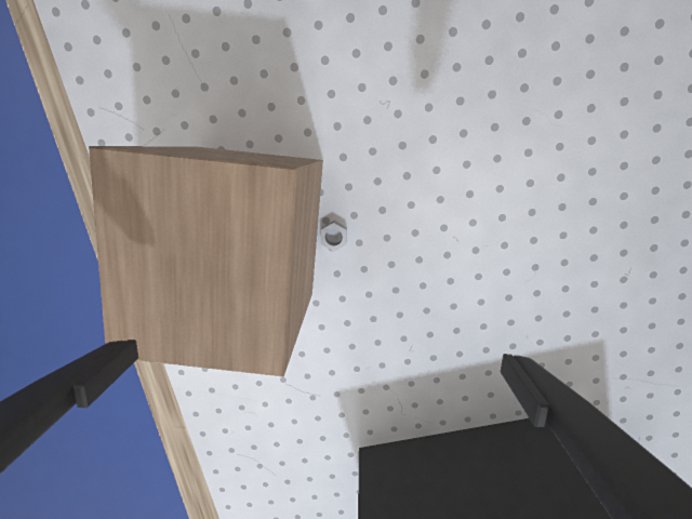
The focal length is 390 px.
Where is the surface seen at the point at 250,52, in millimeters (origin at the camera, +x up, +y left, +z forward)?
(95, 44, 177)

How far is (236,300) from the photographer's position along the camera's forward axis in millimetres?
125

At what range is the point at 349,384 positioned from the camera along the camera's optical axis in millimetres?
224

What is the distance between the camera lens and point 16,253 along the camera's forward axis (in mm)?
1097

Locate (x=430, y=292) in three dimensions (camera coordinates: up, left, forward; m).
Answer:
(-0.018, -0.045, 0.206)

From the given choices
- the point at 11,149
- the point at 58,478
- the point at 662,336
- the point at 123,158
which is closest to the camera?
the point at 123,158

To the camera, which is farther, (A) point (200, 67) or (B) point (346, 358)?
(B) point (346, 358)

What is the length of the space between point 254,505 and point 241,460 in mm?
37

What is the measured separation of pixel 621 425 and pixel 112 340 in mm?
266

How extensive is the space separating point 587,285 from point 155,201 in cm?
20.6

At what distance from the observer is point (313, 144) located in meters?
0.19

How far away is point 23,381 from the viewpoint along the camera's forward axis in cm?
121.7

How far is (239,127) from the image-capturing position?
18.7 cm

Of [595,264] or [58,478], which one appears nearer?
[595,264]

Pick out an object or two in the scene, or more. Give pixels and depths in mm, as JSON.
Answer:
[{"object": "nut", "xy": [330, 243], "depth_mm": 197}, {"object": "block", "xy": [205, 253], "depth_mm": 121}]

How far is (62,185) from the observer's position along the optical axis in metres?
1.04

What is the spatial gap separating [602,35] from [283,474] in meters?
0.29

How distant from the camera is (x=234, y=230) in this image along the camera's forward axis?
119 mm
